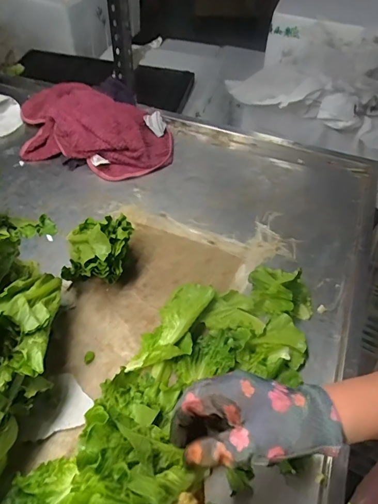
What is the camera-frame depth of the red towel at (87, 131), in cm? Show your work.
Edge pixels: (21, 114), (173, 150)
Real span across the view ≈ 29.4 cm
Span in the image = sqrt((173 - 21)^2 + (150 - 114)^2) = 156 px
Focal length ≈ 390 px
Distance = focal length * real span / span in the image = 390 * 29.4 / 156 = 73.5 cm
